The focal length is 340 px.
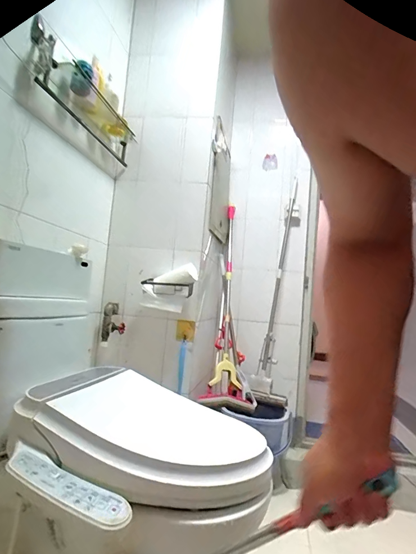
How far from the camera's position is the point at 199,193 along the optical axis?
187.2cm

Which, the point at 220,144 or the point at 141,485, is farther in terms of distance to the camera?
the point at 220,144

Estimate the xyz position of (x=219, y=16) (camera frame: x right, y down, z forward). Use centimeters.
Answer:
(5.5, -125.4, 162.0)

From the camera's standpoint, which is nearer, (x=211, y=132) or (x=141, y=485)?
(x=141, y=485)

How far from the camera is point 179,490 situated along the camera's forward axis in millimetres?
581

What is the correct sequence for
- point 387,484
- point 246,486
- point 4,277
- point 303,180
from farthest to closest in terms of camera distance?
point 303,180 > point 4,277 > point 246,486 > point 387,484

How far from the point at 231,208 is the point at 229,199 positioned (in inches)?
2.40

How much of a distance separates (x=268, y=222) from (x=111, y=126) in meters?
1.14

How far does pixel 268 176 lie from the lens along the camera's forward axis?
2184mm

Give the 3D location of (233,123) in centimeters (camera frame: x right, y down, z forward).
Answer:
(16.0, -97.9, 215.6)

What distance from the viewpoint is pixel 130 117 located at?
5.042ft

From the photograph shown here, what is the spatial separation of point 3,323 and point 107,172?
104.0cm

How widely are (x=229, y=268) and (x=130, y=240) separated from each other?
1.880 feet

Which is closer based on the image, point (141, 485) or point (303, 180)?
point (141, 485)

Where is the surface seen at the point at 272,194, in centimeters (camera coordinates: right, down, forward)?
(41.9, -53.1, 217.7)

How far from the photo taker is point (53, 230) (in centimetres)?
121.9

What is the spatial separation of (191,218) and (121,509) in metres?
1.51

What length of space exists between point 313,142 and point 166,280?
1135 mm

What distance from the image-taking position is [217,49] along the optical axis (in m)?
1.62

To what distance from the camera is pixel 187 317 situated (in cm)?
160.3

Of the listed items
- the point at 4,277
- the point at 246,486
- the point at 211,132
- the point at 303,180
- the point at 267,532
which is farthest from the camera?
the point at 303,180

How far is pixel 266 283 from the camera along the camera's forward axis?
2150mm

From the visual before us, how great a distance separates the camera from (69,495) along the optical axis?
52.1cm
